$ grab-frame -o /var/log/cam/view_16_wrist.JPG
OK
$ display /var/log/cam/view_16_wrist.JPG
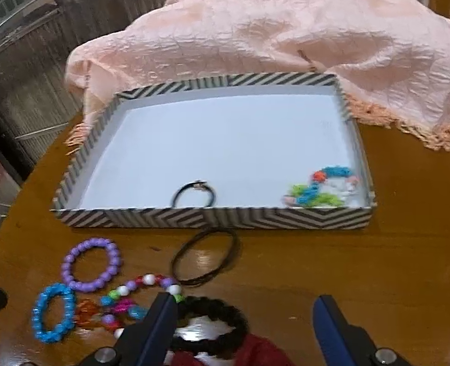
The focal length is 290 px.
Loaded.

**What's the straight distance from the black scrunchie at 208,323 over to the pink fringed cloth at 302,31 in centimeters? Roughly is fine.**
40 centimetres.

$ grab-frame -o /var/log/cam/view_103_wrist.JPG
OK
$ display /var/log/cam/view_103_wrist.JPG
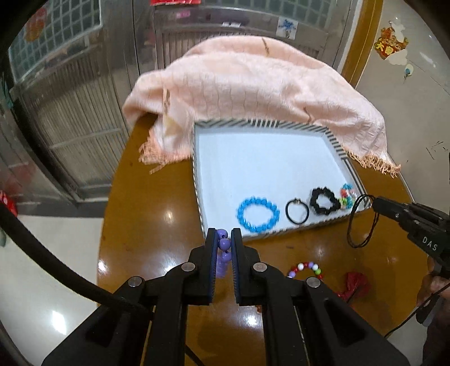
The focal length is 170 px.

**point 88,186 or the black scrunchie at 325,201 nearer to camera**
The black scrunchie at 325,201.

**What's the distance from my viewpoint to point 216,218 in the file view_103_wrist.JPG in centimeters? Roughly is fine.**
25 centimetres.

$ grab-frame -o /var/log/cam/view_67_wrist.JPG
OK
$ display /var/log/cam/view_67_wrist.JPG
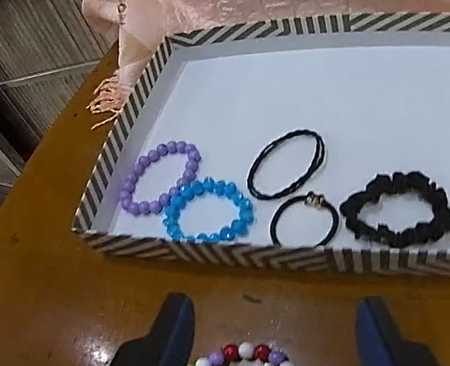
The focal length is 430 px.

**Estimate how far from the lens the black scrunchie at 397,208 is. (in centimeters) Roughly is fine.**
26 centimetres.

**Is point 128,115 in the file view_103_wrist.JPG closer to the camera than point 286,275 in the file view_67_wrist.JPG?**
No.

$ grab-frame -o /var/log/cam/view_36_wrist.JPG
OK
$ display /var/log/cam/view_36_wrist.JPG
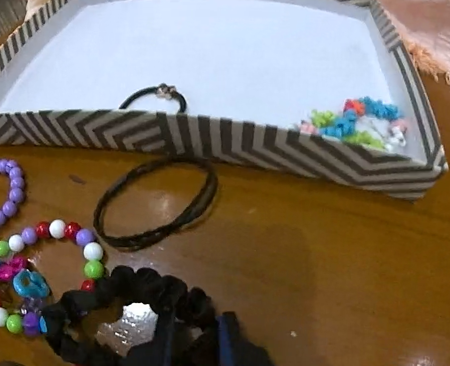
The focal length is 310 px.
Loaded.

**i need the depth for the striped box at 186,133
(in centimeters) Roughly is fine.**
15 centimetres.

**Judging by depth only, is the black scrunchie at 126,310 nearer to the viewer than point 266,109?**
Yes.

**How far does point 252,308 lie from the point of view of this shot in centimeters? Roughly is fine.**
13 centimetres.

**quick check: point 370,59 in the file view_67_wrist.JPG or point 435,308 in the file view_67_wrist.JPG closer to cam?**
Point 435,308 in the file view_67_wrist.JPG.

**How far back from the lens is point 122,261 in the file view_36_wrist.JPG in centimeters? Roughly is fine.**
14 centimetres.

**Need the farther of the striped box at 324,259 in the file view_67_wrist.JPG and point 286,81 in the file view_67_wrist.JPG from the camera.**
Point 286,81 in the file view_67_wrist.JPG.

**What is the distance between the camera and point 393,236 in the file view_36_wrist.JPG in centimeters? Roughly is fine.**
15 centimetres.

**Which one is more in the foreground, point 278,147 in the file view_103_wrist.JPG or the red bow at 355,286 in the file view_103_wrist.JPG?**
The red bow at 355,286 in the file view_103_wrist.JPG.

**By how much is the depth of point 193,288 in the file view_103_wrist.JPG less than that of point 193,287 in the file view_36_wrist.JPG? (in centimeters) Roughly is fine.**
5 centimetres.

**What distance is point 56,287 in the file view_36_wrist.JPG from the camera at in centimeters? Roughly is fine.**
13 centimetres.

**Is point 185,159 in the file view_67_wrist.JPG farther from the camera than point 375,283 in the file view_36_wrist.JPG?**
Yes.

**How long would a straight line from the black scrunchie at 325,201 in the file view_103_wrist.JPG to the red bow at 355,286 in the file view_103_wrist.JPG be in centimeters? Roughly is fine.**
17 centimetres.

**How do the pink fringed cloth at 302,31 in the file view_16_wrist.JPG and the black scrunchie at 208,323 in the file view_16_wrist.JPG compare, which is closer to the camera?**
The black scrunchie.

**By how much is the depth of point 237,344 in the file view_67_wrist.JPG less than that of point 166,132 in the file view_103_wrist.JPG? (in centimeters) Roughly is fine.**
5 centimetres.

